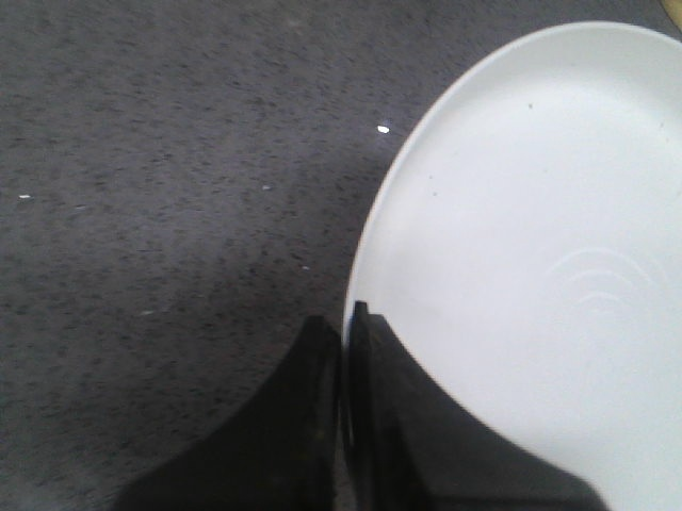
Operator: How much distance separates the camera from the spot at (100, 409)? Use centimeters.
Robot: 22.7 centimeters.
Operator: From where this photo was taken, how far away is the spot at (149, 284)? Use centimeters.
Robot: 25.2 centimeters.
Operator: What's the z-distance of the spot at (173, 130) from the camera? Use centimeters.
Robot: 28.6 centimeters.
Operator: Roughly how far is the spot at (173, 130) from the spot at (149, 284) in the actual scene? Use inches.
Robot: 3.5 inches.
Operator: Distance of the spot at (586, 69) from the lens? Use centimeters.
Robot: 17.3 centimeters.
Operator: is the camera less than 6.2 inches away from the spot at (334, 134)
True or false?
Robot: False.
